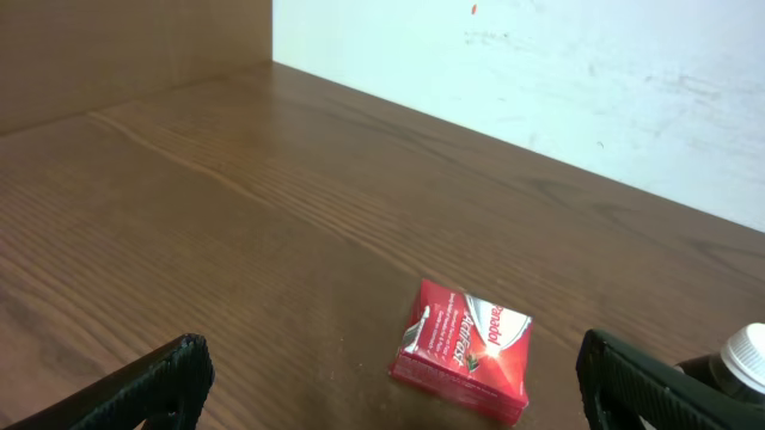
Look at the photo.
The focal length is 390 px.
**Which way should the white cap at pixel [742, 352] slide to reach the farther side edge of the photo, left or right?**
Left

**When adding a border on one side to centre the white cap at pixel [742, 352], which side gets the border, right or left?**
Right

